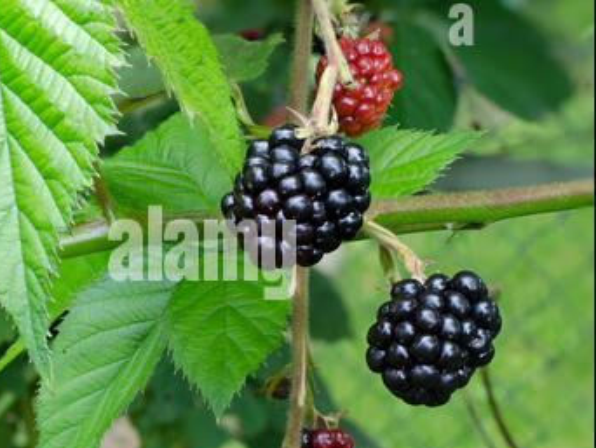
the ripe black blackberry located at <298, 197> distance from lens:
19.0 centimetres
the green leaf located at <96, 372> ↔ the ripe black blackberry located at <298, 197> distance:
5.5 centimetres
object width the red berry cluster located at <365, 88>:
1.6 centimetres
